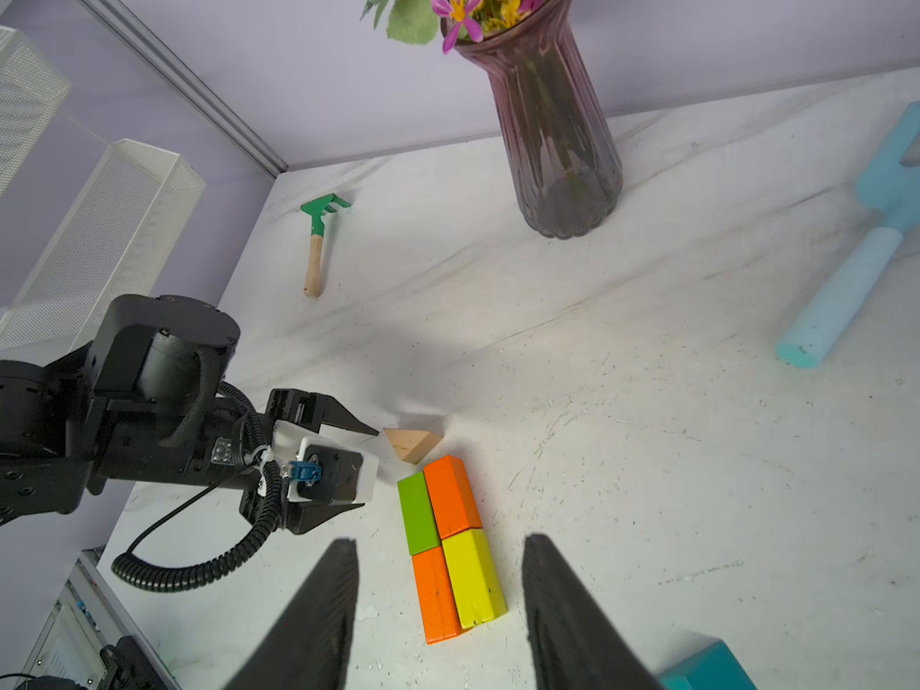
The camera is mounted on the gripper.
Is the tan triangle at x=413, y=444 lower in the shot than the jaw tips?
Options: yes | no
no
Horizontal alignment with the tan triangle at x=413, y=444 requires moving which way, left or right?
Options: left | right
left
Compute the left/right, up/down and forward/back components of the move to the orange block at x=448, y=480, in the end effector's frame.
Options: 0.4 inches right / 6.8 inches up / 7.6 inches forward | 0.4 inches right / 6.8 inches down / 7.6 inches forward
0.4 inches right / 6.8 inches down / 7.6 inches forward
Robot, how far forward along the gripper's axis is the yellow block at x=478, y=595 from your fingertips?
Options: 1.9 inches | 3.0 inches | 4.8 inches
4.8 inches
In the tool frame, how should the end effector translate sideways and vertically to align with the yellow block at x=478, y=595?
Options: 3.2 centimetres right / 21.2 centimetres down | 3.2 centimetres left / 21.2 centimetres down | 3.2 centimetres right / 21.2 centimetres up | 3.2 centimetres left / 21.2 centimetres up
3.2 centimetres right / 21.2 centimetres down
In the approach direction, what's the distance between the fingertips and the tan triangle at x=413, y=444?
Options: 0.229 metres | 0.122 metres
0.229 metres
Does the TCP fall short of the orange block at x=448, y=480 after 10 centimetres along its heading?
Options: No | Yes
Yes
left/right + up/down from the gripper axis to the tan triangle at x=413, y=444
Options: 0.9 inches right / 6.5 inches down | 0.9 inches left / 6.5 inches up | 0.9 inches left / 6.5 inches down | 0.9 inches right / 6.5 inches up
0.9 inches left / 6.5 inches down
